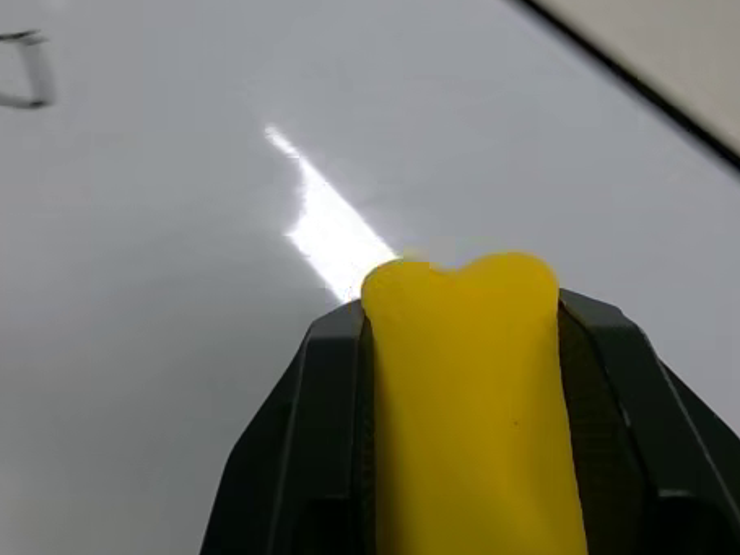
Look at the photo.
The spot at (672, 402) has a depth from the camera of 6.7 centimeters.
The camera depth at the spot at (314, 445) is 6.5 centimeters.
Measured from the camera, the spot at (15, 48) is 16.9 centimeters away.
The z-distance from the camera to the spot at (319, 498) is 6.1 centimeters.
As far as I can tell, the spot at (583, 375) is 7.8 centimeters from the camera.
Measured from the camera, the spot at (544, 547) is 7.5 centimeters away.
In camera coordinates, the spot at (311, 381) has a depth of 7.3 centimeters.
